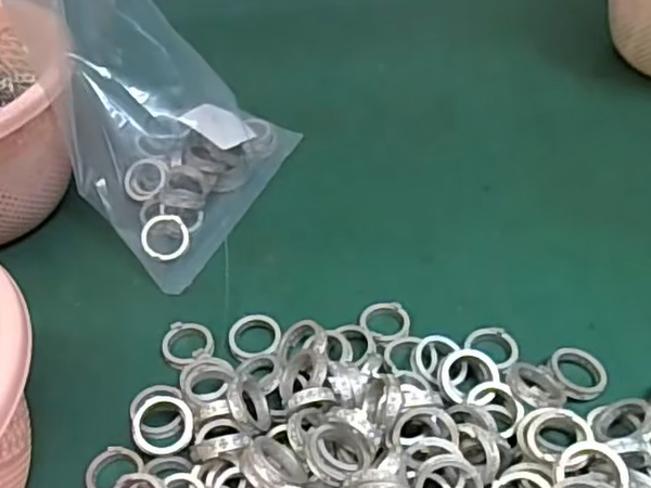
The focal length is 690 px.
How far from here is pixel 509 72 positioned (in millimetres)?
487

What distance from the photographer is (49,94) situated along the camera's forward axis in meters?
0.339

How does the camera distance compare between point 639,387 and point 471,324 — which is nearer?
point 639,387

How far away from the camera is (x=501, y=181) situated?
16.09 inches

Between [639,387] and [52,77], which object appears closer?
[639,387]

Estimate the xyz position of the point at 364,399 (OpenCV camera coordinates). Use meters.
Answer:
(0.016, 0.066, 0.282)

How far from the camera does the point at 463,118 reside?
1.481 ft

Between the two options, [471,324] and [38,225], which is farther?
[38,225]

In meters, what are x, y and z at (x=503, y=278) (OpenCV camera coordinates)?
(0.090, 0.019, 0.355)

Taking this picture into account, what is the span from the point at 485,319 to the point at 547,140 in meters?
0.152

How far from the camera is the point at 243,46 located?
0.531 m

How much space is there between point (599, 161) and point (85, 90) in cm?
28.8

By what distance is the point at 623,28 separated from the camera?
0.464 meters

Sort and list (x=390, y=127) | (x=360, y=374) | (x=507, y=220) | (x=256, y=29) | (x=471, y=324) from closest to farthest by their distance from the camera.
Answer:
(x=360, y=374)
(x=471, y=324)
(x=507, y=220)
(x=390, y=127)
(x=256, y=29)

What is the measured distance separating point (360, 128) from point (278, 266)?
4.88 inches

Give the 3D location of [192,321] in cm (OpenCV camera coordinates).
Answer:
(-6.7, 3.9, 33.5)

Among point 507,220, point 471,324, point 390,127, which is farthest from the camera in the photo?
point 390,127

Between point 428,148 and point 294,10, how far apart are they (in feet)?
0.711

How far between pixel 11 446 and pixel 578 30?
451mm

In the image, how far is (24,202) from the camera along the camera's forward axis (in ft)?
1.209

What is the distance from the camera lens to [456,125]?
1.468ft

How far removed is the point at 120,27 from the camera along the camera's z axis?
0.348 meters

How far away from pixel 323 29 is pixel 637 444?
39.3 cm
